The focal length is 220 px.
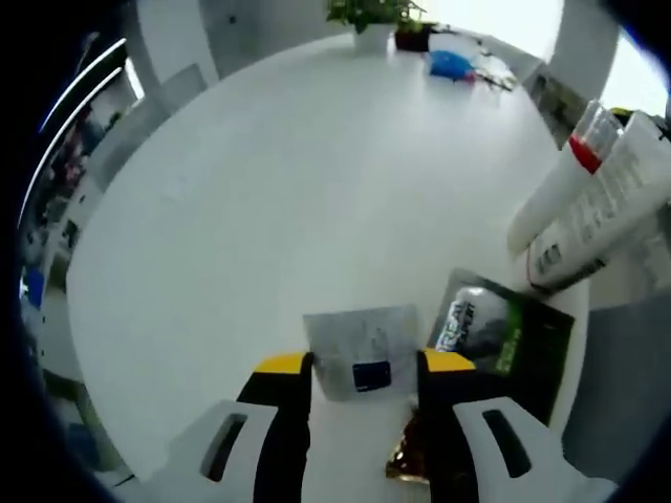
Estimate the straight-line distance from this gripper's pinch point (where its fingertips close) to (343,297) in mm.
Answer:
55

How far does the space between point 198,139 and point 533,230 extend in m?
0.549

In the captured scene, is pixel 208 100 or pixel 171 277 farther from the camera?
pixel 208 100

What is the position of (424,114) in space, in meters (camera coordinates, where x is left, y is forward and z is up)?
(-0.109, 0.296, 0.233)

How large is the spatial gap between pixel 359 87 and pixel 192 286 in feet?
1.477

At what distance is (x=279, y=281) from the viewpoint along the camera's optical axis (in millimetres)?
183

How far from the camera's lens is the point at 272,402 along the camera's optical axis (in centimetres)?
6.1

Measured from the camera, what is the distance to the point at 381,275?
18.1 cm

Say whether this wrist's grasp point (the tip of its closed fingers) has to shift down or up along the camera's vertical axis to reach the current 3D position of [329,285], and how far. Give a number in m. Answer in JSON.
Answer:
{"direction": "up", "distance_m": 0.028}

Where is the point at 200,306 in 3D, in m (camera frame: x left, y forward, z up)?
(0.152, 0.174, -0.047)

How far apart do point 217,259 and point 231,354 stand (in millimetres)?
97

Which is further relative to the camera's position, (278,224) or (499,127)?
(499,127)

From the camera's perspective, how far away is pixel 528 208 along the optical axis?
15.4 cm

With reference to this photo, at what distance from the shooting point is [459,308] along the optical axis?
0.163m

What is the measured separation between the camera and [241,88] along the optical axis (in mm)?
443

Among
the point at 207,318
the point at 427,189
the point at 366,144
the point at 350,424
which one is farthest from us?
the point at 366,144

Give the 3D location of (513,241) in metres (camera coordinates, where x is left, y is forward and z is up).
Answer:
(-0.158, 0.185, 0.017)

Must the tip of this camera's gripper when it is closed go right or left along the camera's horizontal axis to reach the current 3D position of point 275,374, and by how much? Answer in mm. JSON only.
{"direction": "left", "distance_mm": 32}

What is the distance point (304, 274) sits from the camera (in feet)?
0.605

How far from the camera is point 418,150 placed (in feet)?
0.821

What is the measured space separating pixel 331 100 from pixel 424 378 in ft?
1.400

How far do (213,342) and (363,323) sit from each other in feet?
0.468

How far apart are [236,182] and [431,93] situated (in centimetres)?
39.9

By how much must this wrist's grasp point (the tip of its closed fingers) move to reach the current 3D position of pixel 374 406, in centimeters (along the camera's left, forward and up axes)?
(-1.5, 1.2, -5.7)

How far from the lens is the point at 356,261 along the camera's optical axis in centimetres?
18.8

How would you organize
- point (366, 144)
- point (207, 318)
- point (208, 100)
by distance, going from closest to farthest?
point (207, 318) < point (366, 144) < point (208, 100)

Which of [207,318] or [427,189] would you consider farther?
[427,189]
